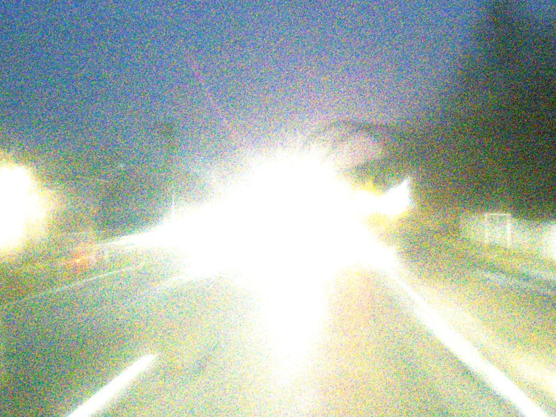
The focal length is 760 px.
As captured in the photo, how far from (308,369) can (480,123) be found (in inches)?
1057

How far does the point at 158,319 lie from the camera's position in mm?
11200

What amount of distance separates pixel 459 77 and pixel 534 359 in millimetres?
27674

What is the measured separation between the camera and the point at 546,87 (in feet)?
106

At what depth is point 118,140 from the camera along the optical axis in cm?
4165

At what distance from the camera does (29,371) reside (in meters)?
7.95

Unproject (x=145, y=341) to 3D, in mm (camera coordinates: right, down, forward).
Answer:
(-1612, 1550, 9437)

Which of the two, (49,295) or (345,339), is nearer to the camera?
(345,339)

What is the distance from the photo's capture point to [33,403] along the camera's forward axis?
6478 millimetres

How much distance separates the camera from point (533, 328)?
8.75 meters

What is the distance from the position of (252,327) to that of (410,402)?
15.0 ft

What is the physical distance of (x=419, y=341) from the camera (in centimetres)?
896

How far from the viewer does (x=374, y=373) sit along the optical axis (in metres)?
7.25

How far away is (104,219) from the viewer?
261 feet

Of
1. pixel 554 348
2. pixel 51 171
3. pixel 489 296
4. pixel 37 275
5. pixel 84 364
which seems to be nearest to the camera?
pixel 554 348

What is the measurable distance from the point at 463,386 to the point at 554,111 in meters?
28.7

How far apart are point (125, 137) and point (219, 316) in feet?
104

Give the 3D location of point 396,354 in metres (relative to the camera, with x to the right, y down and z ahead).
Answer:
(1.27, 1.49, 8.04)

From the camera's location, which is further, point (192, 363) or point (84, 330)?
point (84, 330)

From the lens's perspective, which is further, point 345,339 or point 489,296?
point 489,296

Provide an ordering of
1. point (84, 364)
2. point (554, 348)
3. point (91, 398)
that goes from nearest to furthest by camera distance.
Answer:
point (91, 398) < point (554, 348) < point (84, 364)

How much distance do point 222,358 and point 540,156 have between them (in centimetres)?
2834

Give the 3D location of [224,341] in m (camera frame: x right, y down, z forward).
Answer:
(-0.65, 1.54, 9.27)
